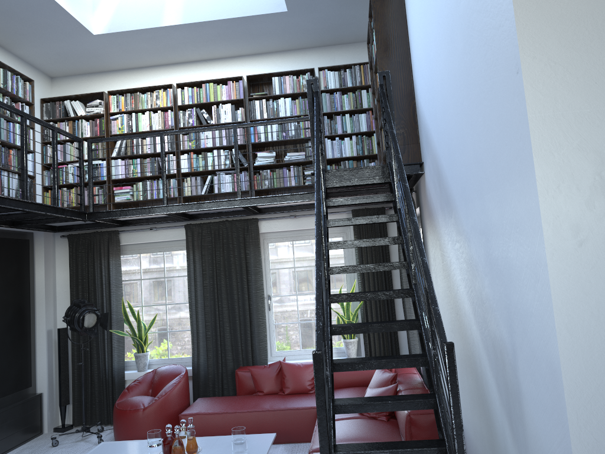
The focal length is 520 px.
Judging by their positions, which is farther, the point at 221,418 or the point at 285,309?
the point at 285,309

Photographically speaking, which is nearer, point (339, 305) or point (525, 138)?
point (525, 138)

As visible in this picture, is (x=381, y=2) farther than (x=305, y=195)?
No

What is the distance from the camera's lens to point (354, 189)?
555 cm

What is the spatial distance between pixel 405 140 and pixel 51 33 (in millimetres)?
4153

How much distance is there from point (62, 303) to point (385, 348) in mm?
4108

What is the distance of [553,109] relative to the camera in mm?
1835

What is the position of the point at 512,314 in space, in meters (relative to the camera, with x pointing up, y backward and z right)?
(-0.46, -2.23, 0.90)

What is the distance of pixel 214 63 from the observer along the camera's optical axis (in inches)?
271

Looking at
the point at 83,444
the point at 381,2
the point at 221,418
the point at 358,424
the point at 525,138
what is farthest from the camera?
the point at 83,444

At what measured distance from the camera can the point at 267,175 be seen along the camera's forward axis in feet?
20.9

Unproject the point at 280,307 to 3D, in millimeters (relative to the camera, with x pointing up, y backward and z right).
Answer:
(-1278, -6582, -279)

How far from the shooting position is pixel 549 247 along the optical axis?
1786 mm

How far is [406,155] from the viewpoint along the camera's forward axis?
448 centimetres

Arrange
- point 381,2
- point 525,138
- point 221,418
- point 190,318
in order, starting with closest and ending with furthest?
point 525,138 < point 381,2 < point 221,418 < point 190,318

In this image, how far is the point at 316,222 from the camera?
3128mm

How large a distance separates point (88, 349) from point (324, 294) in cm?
449

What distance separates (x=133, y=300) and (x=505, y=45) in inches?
233

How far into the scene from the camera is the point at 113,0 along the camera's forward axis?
597 centimetres

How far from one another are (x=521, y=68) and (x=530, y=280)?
0.78 meters

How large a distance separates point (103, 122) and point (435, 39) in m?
4.70

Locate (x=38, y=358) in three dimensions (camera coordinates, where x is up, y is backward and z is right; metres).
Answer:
(-1.86, -6.40, -3.23)

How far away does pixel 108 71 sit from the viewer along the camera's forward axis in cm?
700
